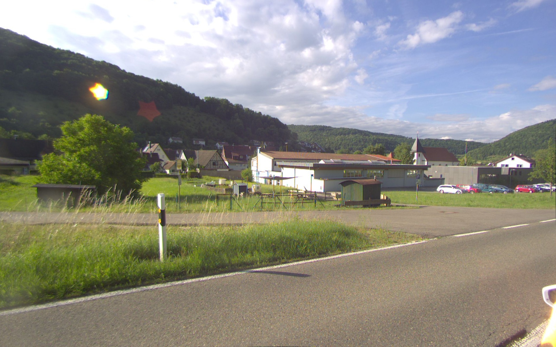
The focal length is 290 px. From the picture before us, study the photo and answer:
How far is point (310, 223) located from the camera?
6.60 meters

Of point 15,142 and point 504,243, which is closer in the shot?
point 504,243

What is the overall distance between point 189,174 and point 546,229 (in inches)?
3091

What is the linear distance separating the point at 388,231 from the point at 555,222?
20.7 feet

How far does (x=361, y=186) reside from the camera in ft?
66.6

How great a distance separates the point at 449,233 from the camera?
24.1 ft

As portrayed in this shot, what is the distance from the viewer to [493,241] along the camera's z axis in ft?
21.6

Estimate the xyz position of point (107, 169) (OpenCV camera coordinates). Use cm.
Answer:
(-1756, -62, 2897)

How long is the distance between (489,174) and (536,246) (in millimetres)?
85490

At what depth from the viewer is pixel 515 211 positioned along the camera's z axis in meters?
13.4

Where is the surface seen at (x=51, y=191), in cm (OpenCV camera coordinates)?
(-1552, 106, 1934)

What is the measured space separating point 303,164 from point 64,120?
37244 mm

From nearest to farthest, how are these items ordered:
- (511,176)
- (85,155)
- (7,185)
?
(85,155)
(7,185)
(511,176)

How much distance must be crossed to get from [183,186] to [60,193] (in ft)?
83.1

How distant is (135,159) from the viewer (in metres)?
34.0

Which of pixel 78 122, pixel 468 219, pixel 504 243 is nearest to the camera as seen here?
pixel 504 243

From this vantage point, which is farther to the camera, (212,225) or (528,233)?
(212,225)

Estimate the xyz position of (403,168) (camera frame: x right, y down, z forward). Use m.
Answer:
(27.28, -1.58, 63.25)

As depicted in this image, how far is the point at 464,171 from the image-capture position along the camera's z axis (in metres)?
74.5

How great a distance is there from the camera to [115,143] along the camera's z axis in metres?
29.8

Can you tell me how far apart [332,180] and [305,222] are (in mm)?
44502

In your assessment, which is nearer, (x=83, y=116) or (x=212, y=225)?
(x=212, y=225)

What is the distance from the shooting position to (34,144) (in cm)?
7214
